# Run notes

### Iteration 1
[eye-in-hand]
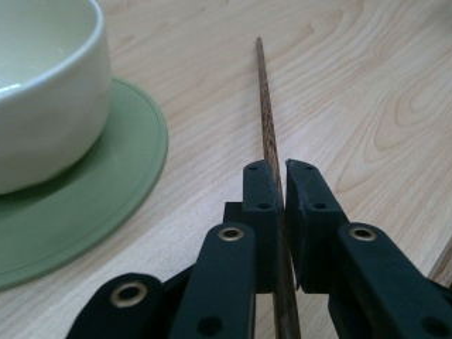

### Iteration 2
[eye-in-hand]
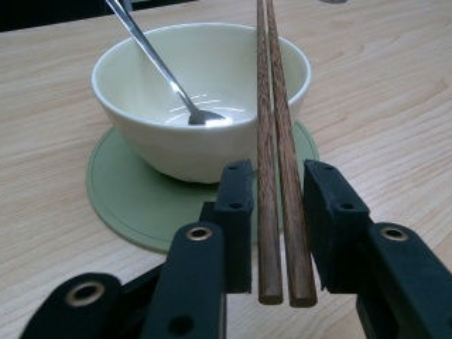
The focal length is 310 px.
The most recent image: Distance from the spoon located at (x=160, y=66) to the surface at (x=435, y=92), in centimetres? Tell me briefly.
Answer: Best guess: 25.4 centimeters.
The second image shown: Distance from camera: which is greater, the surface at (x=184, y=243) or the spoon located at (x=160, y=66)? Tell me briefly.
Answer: Looks like the spoon located at (x=160, y=66).
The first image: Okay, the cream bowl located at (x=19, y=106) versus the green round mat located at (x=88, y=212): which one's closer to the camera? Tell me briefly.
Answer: the cream bowl
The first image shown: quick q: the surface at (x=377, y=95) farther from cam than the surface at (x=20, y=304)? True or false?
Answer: true
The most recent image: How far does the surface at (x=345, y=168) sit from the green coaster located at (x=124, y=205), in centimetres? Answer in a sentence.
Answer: I'd say 14.7 centimeters.
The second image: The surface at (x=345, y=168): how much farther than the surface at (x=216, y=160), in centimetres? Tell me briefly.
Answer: Around 5.7 centimeters deeper.
